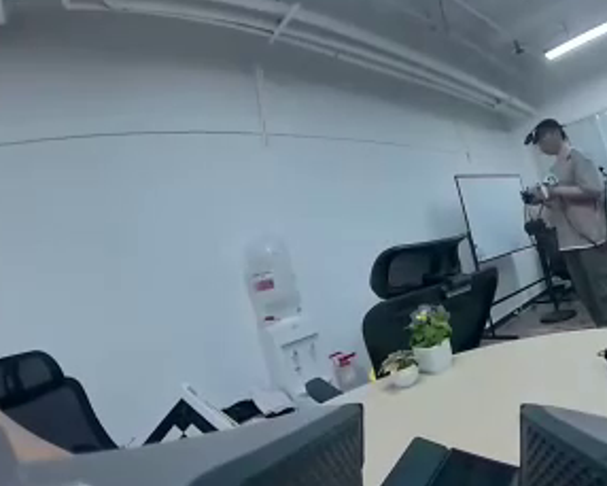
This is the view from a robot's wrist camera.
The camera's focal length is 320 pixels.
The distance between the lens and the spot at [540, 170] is 3.75 metres.
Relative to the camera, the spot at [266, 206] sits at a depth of 2.32 metres.
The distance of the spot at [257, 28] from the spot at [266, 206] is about 1.22 metres.
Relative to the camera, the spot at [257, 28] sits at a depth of 2.09 metres.
